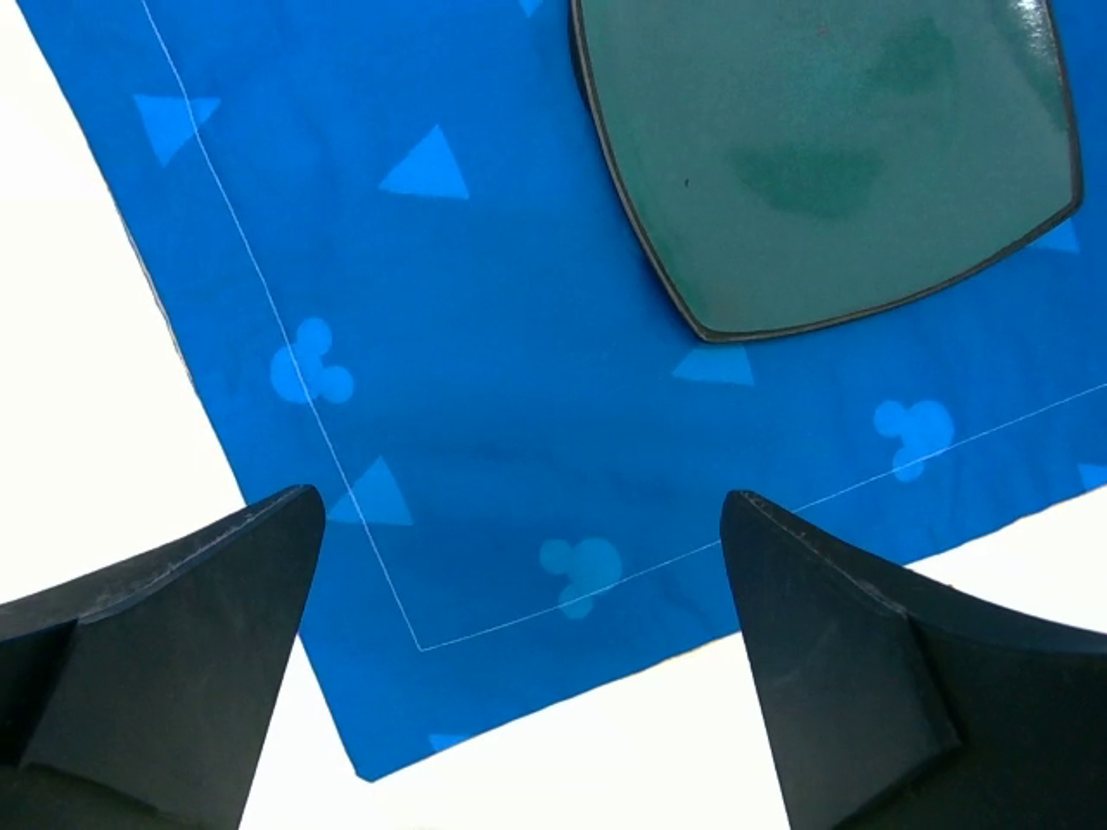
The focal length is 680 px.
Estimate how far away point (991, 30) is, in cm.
26.4
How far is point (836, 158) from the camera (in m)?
0.268
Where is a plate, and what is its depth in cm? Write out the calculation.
Pixel: (831, 156)
Edge pixels: (609, 170), (1080, 170)
Apparent size = 1080 − 609 = 471 px
Real size ≈ 18.9 cm
Depth = focal length × real size / apparent size = 680 × 18.9 / 471 = 27.3 cm
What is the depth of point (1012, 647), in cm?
6.0
